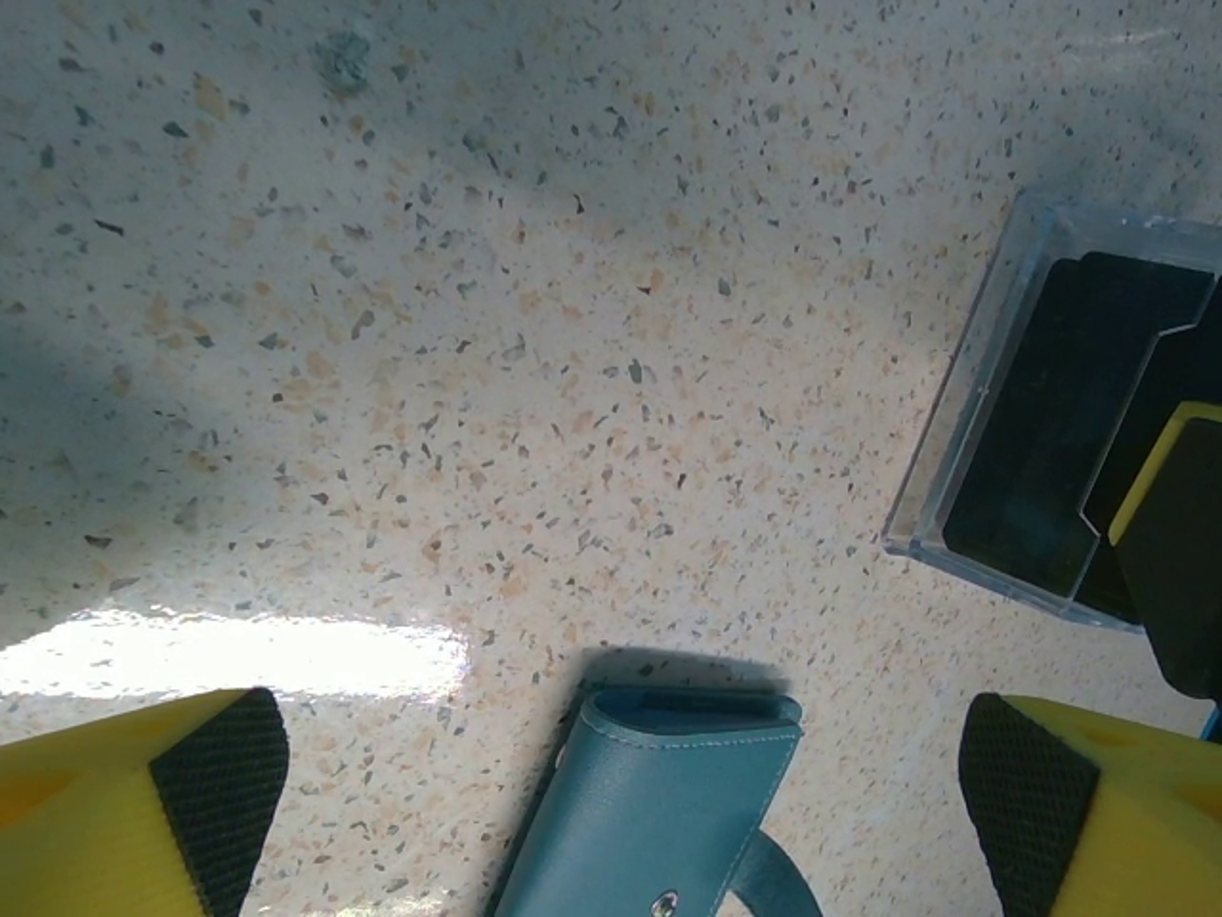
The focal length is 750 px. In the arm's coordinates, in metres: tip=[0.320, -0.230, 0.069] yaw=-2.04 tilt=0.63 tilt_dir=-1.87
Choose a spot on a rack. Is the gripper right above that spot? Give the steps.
Rack: pixel (1041, 423)
Going straight down, the gripper lands at: (441, 550)
Error right in the picture ≈ 0.169 m
Error up in the picture ≈ -0.001 m
Picture right, in the arm's axes = (cos(yaw), sin(yaw)) = (cos(-2.04), sin(-2.04)) = (-0.452, -0.892)
Picture up, in the arm's axes = (-sin(yaw), cos(yaw)) = (0.892, -0.452)
Move = error right × picture right + error up × picture up = 0.169 × (-0.452, -0.892) + (-0.001) × (0.892, -0.452) = (-0.077, -0.150) m
Goal = tip + move = (0.320, -0.230) + (-0.077, -0.150) = (0.243, -0.380) m
Distance to move = √((-0.077)² + (-0.150)²) = 0.169 m
Lined up (within 0.02 m)? 0.169 ≥ 0.02, so no
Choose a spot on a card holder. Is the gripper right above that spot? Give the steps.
Card holder: pixel (661, 810)
Going straight down, the gripper lands at: (441, 550)
Error right in the picture ≈ 0.041 m
Error up in the picture ≈ -0.074 m
Picture right, in the arm's axes = (cos(yaw), sin(yaw)) = (cos(-2.04), sin(-2.04)) = (-0.452, -0.892)
Picture up, in the arm's axes = (-sin(yaw), cos(yaw)) = (0.892, -0.452)
Move = error right × picture right + error up × picture up = 0.041 × (-0.452, -0.892) + (-0.074) × (0.892, -0.452) = (-0.085, -0.003) m
Goal = tip + move = (0.320, -0.230) + (-0.085, -0.003) = (0.235, -0.233) m
Distance to move = √((-0.085)² + (-0.003)²) = 0.085 m
Lined up (within 0.02 m)? 0.085 ≥ 0.02, so no
